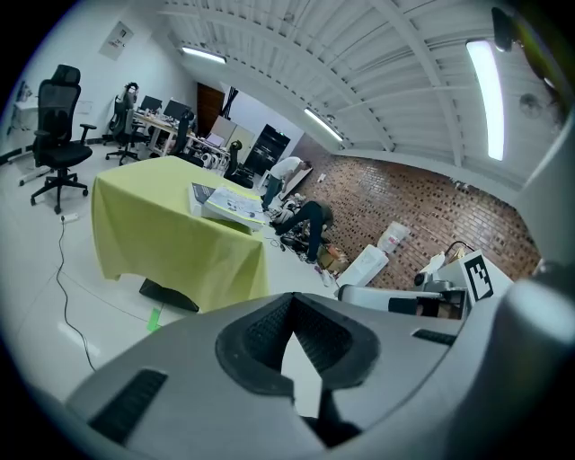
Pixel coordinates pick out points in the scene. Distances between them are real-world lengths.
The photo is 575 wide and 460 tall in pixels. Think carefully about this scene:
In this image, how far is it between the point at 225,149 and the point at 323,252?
2783 mm

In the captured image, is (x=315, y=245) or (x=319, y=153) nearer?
(x=315, y=245)

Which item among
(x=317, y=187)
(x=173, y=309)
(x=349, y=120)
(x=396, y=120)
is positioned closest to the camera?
(x=173, y=309)

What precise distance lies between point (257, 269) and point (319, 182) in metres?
4.293

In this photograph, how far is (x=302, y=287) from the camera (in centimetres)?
159.7

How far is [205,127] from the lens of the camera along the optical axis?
186.67 inches

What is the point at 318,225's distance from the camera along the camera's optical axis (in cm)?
208.4

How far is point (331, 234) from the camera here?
3.021 m

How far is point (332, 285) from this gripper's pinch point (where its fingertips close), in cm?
214.3

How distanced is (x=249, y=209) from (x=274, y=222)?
2.131m

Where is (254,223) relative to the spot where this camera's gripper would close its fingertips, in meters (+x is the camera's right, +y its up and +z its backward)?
(-0.120, 0.068, -0.311)

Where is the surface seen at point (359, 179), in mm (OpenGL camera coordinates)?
(1637, 1146, -2890)

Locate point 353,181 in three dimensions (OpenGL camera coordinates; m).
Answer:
(1.539, 1.118, -3.032)

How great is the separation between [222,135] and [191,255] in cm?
653.6

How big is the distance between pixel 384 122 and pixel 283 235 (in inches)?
118.05

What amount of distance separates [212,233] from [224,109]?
24.054 feet

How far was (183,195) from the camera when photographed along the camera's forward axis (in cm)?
39.0

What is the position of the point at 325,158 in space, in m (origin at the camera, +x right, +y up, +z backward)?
(1.294, 2.530, -4.550)

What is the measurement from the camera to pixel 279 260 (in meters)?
1.794

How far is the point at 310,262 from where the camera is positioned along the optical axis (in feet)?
7.140

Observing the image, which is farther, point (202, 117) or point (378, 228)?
point (202, 117)

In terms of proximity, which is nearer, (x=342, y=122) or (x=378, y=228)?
(x=378, y=228)

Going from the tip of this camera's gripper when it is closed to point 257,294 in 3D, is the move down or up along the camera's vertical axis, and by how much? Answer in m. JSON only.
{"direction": "down", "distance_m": 0.215}

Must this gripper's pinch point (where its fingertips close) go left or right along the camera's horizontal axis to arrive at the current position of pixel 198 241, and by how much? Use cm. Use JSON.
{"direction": "left", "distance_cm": 29.5}

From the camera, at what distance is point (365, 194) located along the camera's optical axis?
8.602 feet

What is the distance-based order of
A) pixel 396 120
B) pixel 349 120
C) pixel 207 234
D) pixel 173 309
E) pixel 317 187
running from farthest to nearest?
pixel 317 187, pixel 349 120, pixel 396 120, pixel 173 309, pixel 207 234

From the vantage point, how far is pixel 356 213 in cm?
265.9
